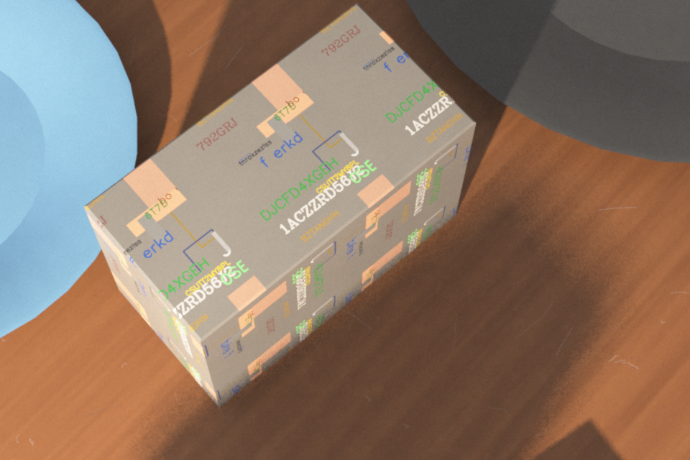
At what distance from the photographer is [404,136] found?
466 millimetres

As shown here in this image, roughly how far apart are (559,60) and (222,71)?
13.8cm

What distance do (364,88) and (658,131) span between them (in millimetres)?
137

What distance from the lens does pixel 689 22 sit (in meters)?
0.576

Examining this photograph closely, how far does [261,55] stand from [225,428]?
0.517 feet

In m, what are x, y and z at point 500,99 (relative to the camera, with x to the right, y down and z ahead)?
(0.061, -0.051, 0.544)

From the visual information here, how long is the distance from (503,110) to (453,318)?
9.3 centimetres

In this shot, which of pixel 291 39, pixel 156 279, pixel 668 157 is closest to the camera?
pixel 156 279

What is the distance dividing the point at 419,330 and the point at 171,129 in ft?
0.427

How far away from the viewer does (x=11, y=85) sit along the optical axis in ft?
1.842

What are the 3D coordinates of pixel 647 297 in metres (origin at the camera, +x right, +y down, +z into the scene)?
(0.117, 0.026, 0.535)

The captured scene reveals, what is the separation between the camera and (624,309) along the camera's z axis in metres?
0.533

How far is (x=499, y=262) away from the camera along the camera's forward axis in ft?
1.770

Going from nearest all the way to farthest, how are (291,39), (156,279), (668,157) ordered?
(156,279), (668,157), (291,39)

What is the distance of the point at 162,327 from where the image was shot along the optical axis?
496 mm

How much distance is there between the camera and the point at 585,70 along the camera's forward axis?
561 millimetres

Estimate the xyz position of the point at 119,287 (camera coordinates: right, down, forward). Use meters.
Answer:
(-0.086, 0.022, 0.527)

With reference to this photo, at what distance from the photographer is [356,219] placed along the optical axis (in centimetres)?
45.7

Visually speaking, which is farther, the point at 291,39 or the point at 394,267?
the point at 291,39

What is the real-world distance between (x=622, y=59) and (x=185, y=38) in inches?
7.13

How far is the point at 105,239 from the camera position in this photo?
46.7 cm
